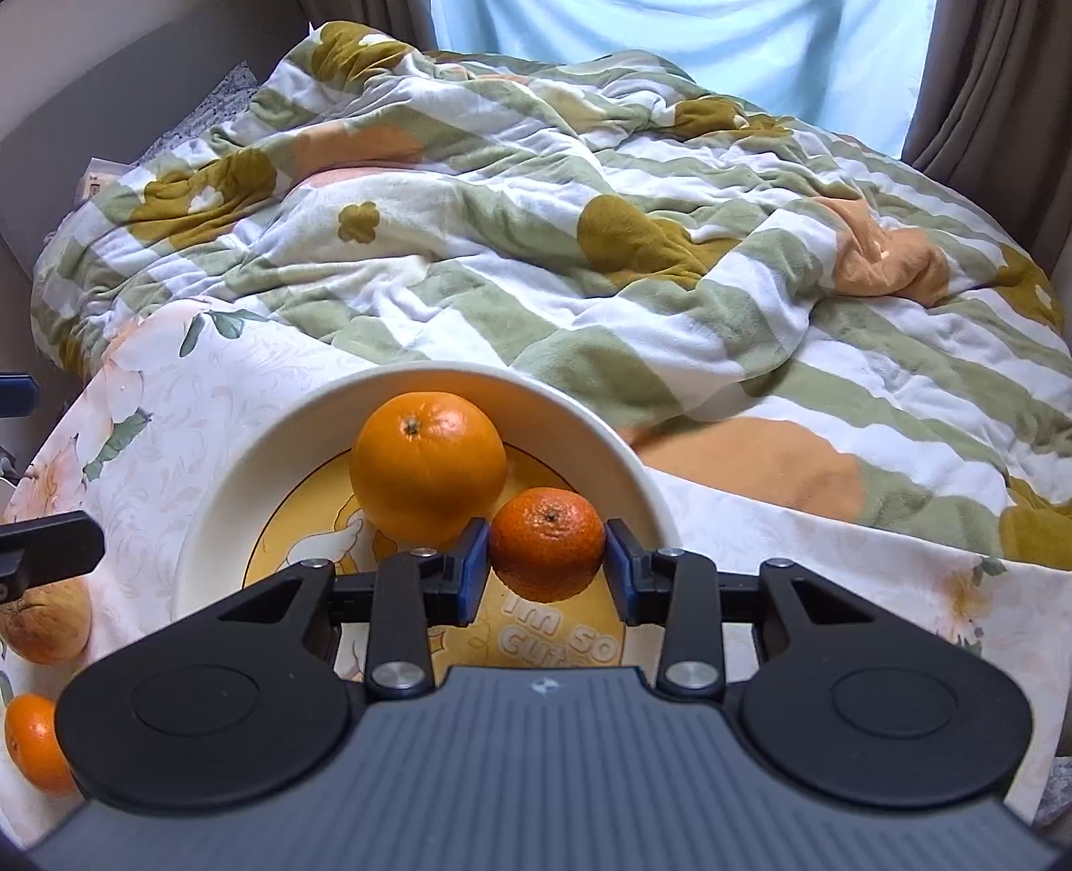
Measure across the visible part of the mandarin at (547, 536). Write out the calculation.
Real size: about 3.2 cm
Edge pixels: (547, 487), (547, 603)
Size in the image = 603 - 487 = 116 px
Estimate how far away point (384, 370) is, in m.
0.204
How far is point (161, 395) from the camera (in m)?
0.254
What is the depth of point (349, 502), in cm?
20.2
